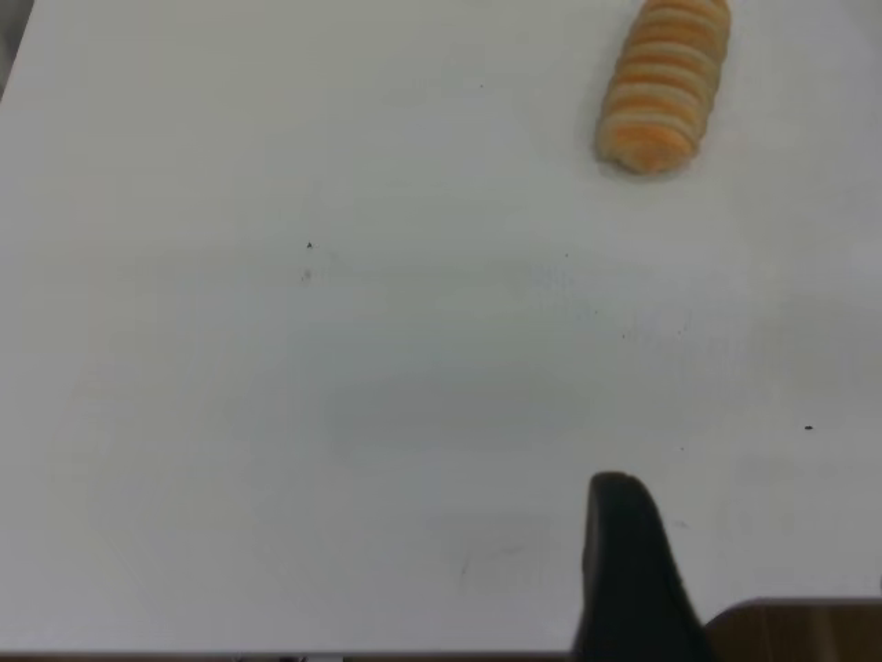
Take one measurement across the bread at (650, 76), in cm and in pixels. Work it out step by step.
Physical size ≈ 6.2 cm
Edges: (616, 66), (712, 96)
Size in pixels = √((712 − 616)² + (96 − 66)²) = 101 px
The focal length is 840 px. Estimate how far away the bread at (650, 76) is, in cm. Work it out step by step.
Depth = focal length × physical size ÷ size in pixels = 840 × 6.2 ÷ 101 = 51.6 cm
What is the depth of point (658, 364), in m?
0.470
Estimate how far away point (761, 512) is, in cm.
43.3
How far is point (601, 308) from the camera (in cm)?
48.6
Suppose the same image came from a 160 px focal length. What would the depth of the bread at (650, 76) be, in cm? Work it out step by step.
Depth = focal length × physical size ÷ size in pixels = 160 × 6.2 ÷ 101 = 9.8 cm
